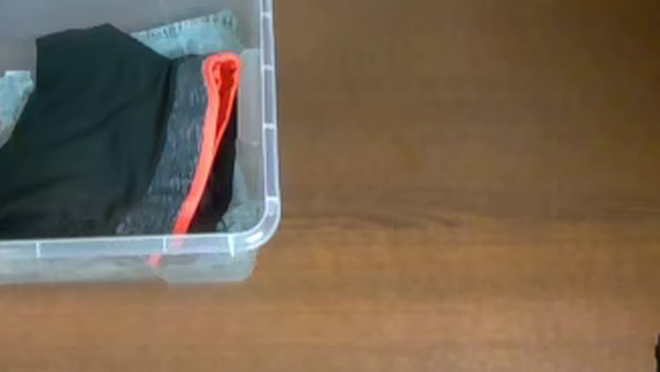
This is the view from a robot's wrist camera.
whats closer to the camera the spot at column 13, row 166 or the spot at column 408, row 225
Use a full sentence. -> Of the spot at column 13, row 166 and the spot at column 408, row 225, nearest the camera position is the spot at column 13, row 166.
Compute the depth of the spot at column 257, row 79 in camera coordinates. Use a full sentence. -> The range from the camera to the spot at column 257, row 79 is 50.3 centimetres.
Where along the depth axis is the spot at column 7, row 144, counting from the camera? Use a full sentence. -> From the lens, the spot at column 7, row 144 is about 50.9 centimetres away.
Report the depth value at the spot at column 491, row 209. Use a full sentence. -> The range from the camera to the spot at column 491, row 209 is 59.9 centimetres.
